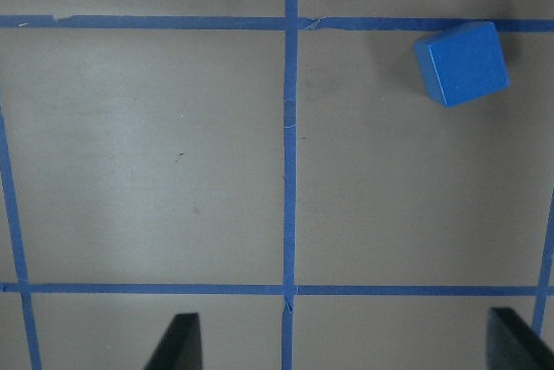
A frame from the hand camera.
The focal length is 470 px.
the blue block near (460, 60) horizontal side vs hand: Right
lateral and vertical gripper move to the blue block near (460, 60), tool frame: Right 10 centimeters, up 10 centimeters
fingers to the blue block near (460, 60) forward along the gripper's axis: 19 centimeters
